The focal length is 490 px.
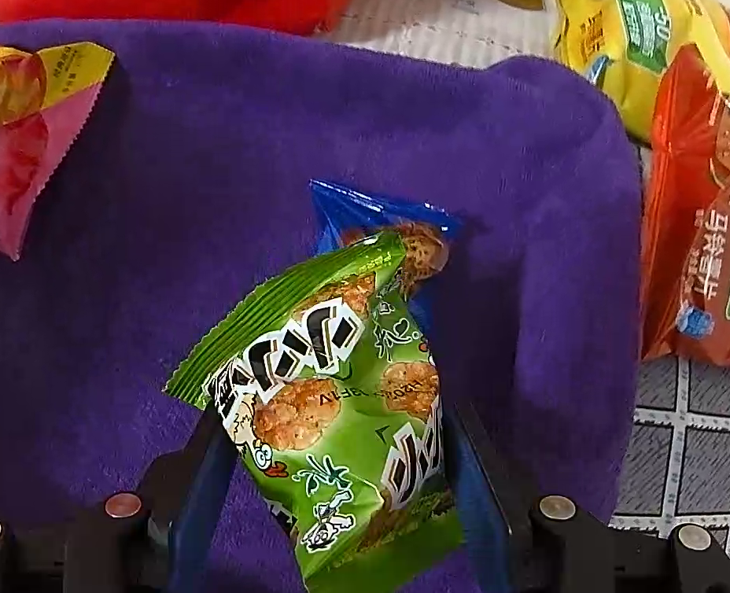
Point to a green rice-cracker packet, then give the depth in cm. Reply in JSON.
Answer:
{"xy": [332, 416], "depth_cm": 9.0}

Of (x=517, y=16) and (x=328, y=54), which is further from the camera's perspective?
(x=517, y=16)

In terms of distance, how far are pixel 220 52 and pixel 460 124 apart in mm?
99

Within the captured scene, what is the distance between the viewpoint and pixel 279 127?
6.98 inches

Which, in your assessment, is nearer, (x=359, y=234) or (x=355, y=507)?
(x=355, y=507)

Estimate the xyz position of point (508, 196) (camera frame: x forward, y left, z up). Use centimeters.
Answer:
(16.1, -5.0, 3.5)

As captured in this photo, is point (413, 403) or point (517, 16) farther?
point (517, 16)

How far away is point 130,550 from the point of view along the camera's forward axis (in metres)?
0.064

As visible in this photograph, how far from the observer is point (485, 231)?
163 mm

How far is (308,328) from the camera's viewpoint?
9.9 cm

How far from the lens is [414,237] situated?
0.514 ft

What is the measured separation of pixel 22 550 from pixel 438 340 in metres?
0.130

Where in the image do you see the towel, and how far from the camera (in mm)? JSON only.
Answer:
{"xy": [143, 306], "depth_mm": 159}

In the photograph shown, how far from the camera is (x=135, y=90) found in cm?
18.1

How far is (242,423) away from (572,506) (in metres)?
0.066

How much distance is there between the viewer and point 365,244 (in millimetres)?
110

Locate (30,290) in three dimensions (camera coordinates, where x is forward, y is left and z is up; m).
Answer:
(0.158, 0.132, 0.002)

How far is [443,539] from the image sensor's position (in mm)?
105

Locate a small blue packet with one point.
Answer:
(371, 219)

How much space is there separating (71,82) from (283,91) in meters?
0.097
